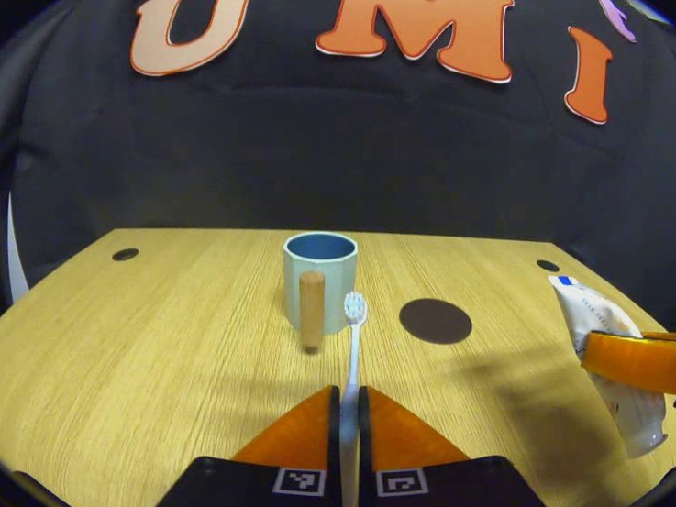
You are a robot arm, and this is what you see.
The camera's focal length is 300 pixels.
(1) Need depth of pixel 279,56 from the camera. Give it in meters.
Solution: It's roughly 0.411 meters from the lens.
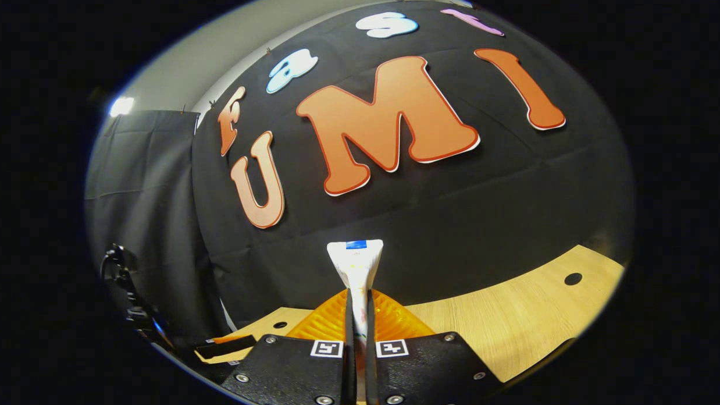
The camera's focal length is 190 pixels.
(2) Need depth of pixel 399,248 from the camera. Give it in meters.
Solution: It's roughly 0.377 meters from the lens.
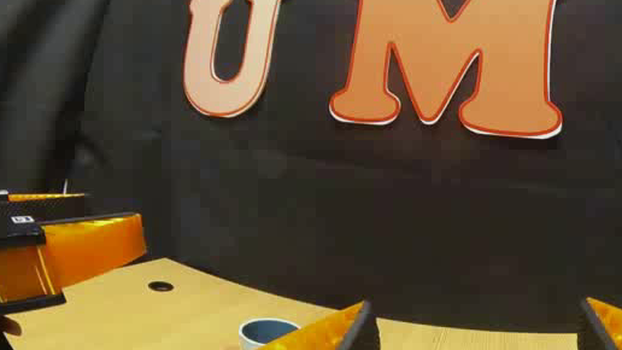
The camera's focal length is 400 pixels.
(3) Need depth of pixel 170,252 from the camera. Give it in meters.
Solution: It's roughly 0.855 meters from the lens.
